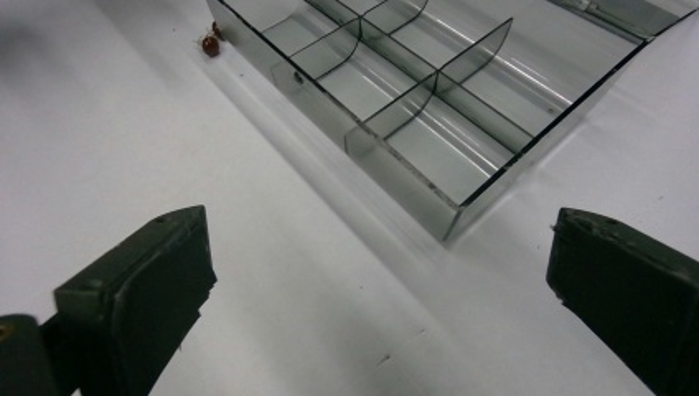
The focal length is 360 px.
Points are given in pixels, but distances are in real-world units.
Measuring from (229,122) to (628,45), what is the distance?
0.794ft

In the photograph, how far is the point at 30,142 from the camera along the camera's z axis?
0.203 meters

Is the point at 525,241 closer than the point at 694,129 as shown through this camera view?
Yes

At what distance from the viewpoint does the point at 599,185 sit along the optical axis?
17.3cm

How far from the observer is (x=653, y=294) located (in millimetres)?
66

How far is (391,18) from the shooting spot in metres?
0.236

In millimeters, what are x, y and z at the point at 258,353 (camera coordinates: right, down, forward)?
(-37, 64, 145)

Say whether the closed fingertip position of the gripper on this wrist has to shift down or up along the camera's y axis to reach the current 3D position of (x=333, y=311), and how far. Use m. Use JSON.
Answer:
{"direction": "down", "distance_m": 0.042}

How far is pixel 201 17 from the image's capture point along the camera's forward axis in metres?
0.248

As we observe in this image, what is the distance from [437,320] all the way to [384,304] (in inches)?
0.89

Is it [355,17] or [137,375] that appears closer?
[137,375]

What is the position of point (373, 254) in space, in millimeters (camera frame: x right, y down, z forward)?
(11, 26, 163)

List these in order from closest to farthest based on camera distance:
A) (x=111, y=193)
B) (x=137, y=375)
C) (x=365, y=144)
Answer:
(x=137, y=375), (x=365, y=144), (x=111, y=193)

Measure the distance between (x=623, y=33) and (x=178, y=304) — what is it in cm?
27.9

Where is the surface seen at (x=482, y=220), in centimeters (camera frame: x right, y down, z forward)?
(6.3, 1.1, 16.8)

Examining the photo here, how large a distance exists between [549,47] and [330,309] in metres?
0.200

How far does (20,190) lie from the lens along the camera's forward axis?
189 mm

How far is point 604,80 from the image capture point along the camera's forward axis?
0.478 feet

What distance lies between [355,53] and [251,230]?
0.405ft

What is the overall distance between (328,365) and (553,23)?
0.786 ft

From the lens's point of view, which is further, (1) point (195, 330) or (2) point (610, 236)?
(1) point (195, 330)

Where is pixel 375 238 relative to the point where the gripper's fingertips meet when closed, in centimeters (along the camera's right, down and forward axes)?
(0.3, 1.2, 5.4)

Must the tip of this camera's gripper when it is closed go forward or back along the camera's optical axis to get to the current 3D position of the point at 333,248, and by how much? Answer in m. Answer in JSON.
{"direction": "forward", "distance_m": 0.053}

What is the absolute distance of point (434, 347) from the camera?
143 mm

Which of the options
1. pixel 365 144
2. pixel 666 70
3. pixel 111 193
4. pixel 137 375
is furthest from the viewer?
pixel 666 70

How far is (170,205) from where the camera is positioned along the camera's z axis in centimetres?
18.0

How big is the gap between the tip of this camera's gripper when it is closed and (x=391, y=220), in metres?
0.059
